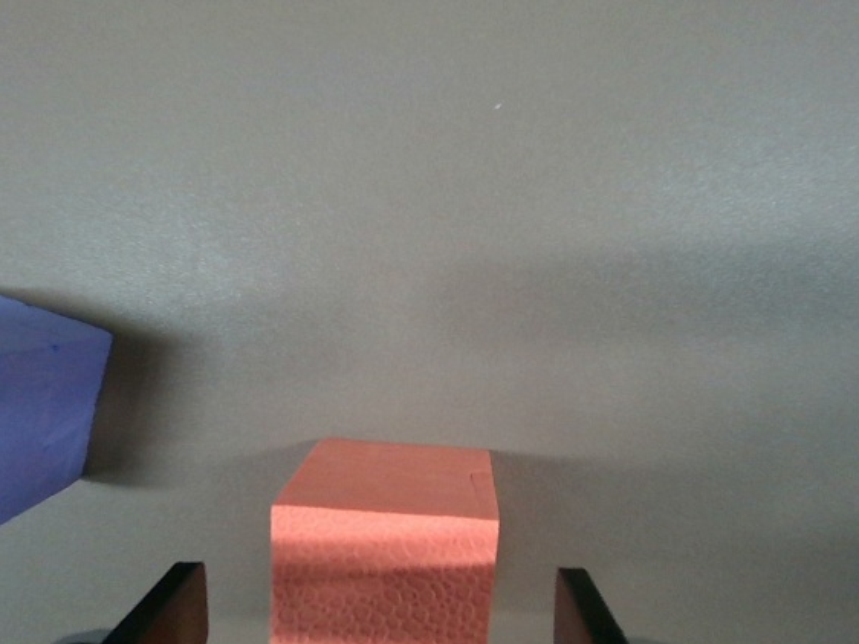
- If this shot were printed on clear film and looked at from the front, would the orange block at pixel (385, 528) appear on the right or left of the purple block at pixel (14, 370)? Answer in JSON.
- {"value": "right"}
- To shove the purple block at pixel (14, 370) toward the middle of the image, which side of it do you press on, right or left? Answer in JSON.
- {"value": "left"}
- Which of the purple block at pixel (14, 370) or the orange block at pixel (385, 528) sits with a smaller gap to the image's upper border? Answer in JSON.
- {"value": "the purple block"}
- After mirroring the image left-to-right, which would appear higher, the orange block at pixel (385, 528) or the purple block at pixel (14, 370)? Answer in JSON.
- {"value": "the purple block"}
